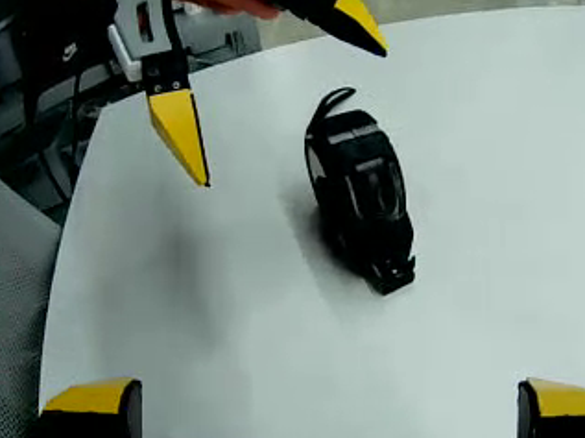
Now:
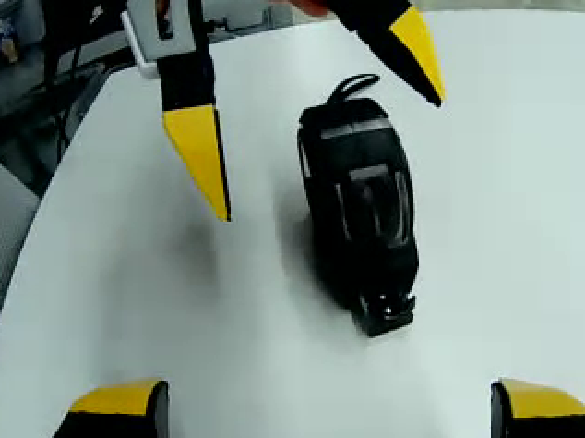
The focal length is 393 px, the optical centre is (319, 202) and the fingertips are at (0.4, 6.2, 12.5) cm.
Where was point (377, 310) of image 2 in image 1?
[387, 272]
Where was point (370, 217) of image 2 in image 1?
[375, 198]
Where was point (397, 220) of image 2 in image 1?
[394, 200]
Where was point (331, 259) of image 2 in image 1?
[344, 237]
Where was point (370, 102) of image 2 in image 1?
[361, 113]
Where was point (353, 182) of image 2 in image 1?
[359, 172]
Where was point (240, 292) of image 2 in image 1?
[262, 280]
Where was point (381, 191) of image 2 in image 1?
[381, 177]
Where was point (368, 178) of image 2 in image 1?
[370, 168]
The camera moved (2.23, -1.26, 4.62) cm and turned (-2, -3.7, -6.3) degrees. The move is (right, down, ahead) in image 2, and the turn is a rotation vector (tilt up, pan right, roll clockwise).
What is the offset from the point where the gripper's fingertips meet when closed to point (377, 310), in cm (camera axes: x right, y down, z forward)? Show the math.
Same point in image 1: (387, 272)
Lens distortion: small
Corrected for the turn = (387, 272) rotated by (2, 3.7, 6.3) degrees = (405, 267)
Shift in y = 267 - 310 = -43 px
Pixels from centre = 267 - 202 = 65 px
Depth = (focal length * move down - pixels from centre * move ahead) / shift = (393 * (-1.26) - 65 * 4.62) / (-43) = (-495.18 - 300.3) / (-43) = -795.48 / (-43) = 18.5 cm
Right of the camera = (x - centre x) * depth / focal length = (377 - 319) * 18.5 / 393 = 2.7 cm
Down from the camera = (y - centre y) * depth / focal length = (310 - 202) * 18.5 / 393 = 5.1 cm
Offset = (right, down, depth) - fingertips = (2.7, 5.1, 18.5) - (0.4, 6.2, 12.5) = (2.3, -1.1, 6.0) cm
Between the fingers? no
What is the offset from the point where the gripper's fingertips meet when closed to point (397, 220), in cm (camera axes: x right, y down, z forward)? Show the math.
Same point in image 1: (394, 200)
Lens distortion: small
Corrected for the turn = (394, 200) rotated by (2, 3.7, 6.3) degrees = (421, 196)
Shift in x = 421 - 397 = 24 px
Pixels from centre = 421 - 319 = 102 px
Depth = (focal length * move right - pixels from centre * move ahead) / shift = (393 * 2.23 - 102 * 4.62) / 24 = (876.39 - 471.24) / 24 = 405.15 / 24 = 16.9 cm
Right of the camera = (x - centre x) * depth / focal length = (397 - 319) * 16.9 / 393 = 3.4 cm
Down from the camera = (y - centre y) * depth / focal length = (220 - 202) * 16.9 / 393 = 0.8 cm
Offset = (right, down, depth) - fingertips = (3.4, 0.8, 16.9) - (0.4, 6.2, 12.5) = (3.0, -5.4, 4.4) cm
Between the fingers? no
